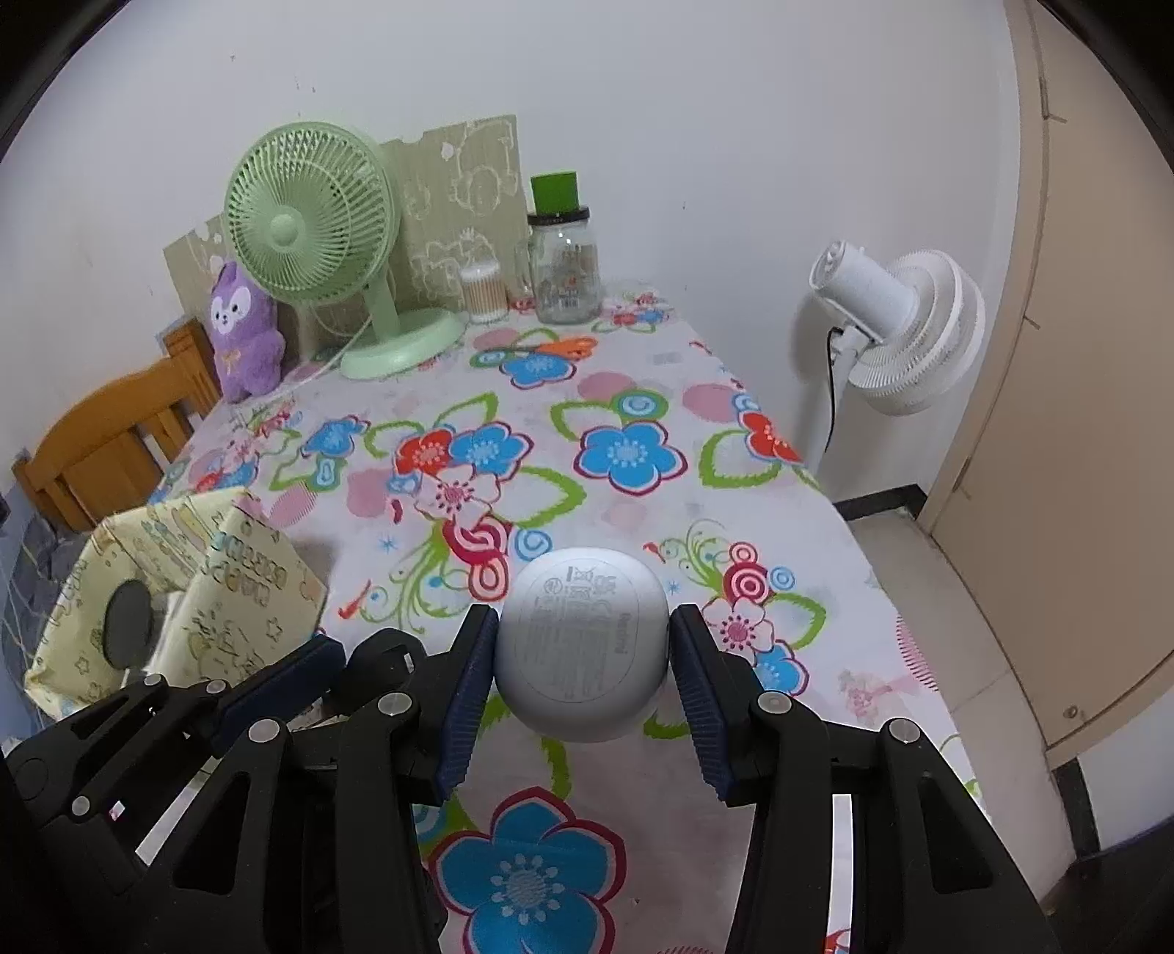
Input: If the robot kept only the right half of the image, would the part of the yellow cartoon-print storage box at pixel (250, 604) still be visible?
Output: no
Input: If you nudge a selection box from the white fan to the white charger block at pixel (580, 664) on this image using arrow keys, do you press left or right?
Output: left
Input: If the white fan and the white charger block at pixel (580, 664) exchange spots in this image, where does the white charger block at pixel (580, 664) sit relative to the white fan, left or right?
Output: right
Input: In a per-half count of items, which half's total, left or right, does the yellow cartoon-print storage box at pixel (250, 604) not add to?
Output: right
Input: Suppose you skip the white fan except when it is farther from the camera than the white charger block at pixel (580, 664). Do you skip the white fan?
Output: no
